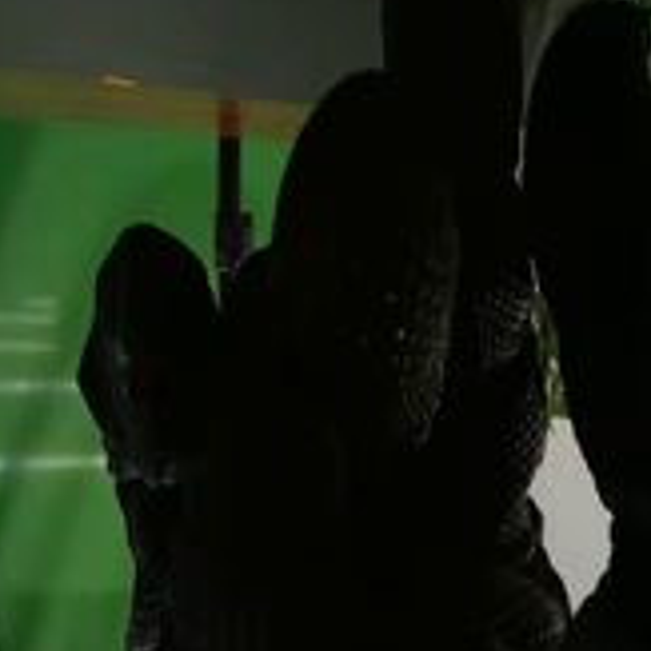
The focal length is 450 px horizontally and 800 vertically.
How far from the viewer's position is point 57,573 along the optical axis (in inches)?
50.72

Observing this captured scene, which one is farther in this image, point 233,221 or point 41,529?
point 41,529

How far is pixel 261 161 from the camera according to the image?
1.278 meters

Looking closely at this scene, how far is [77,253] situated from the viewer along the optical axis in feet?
4.110

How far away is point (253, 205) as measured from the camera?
4.202 ft

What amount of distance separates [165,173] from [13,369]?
494 mm

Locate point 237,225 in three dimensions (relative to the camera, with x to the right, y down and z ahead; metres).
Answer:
(-0.082, -0.053, 0.426)

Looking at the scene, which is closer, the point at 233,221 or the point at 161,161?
the point at 233,221

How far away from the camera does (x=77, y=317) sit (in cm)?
126.2

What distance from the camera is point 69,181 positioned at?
1238 millimetres

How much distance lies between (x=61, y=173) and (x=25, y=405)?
36.6cm

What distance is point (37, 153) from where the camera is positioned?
1217 millimetres

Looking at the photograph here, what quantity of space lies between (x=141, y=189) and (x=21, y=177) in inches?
11.77

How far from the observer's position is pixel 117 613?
1.339 metres

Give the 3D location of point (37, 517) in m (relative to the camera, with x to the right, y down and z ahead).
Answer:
(-0.788, 0.294, 1.268)

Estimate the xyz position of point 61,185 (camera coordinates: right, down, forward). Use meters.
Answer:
(-0.716, -0.215, 1.234)

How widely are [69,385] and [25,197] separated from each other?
0.305m

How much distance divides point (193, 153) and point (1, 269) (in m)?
0.523

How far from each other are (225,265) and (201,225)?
93.0cm

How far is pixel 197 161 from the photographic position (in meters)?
1.294
